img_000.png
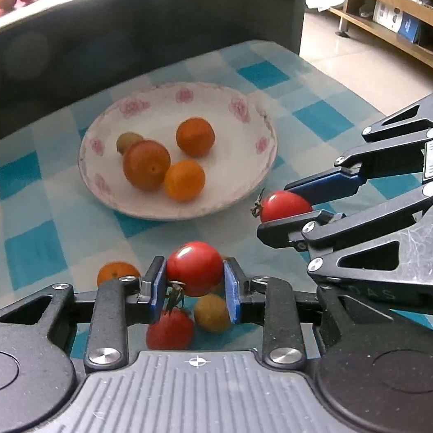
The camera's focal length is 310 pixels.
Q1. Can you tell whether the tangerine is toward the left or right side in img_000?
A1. left

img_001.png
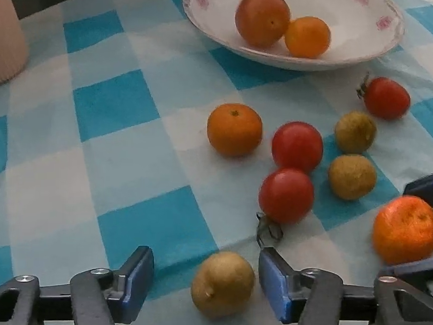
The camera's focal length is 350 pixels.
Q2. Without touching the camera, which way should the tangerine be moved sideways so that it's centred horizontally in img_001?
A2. left

